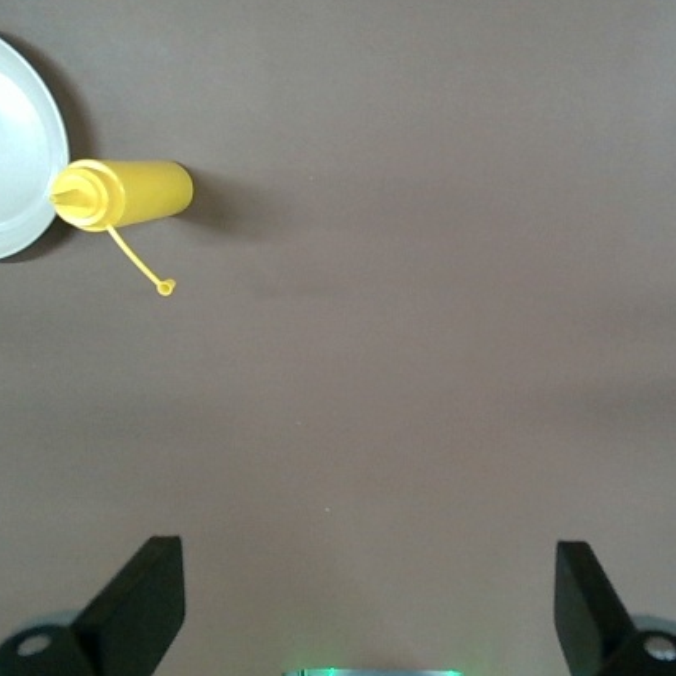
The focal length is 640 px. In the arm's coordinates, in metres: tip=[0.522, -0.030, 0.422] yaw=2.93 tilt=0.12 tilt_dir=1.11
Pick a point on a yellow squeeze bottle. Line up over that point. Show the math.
Yellow squeeze bottle: pixel (101, 196)
Going straight down, the gripper lands at: (413, 281)
Error right in the picture ~ -0.200 m
Error up in the picture ~ 0.084 m
Picture right, in the arm's axes = (cos(yaw), sin(yaw)) = (cos(2.93), sin(2.93)) = (-0.978, 0.210)
Picture up, in the arm's axes = (-sin(yaw), cos(yaw)) = (-0.210, -0.978)
Move = error right * picture right + error up * picture up = -0.200 * (-0.978, 0.210) + 0.084 * (-0.210, -0.978) = (0.178, -0.124) m
Goal = tip + move = (0.522, -0.030) + (0.178, -0.124) = (0.700, -0.154) m
Distance to move = sqrt(0.178**2 + (-0.124)**2) = 0.217 m
Already lined up (within 0.02 m)? 0.217 >= 0.02, so no
